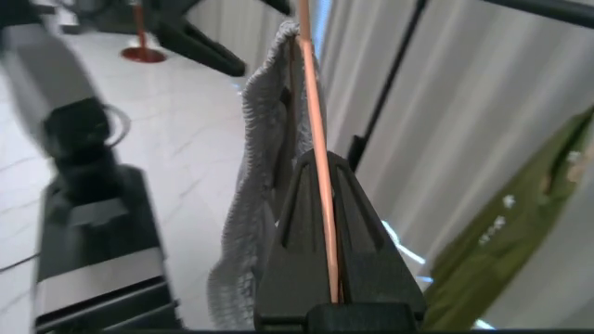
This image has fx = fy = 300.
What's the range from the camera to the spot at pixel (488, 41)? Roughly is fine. Around 41 inches.
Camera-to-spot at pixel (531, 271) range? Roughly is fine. Around 42 inches.
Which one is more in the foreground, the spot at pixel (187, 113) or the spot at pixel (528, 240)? The spot at pixel (528, 240).
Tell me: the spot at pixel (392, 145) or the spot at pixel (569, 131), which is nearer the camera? The spot at pixel (569, 131).
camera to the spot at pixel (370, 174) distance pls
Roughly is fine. Around 65 inches.
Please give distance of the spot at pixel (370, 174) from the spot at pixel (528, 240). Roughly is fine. Around 49 inches.
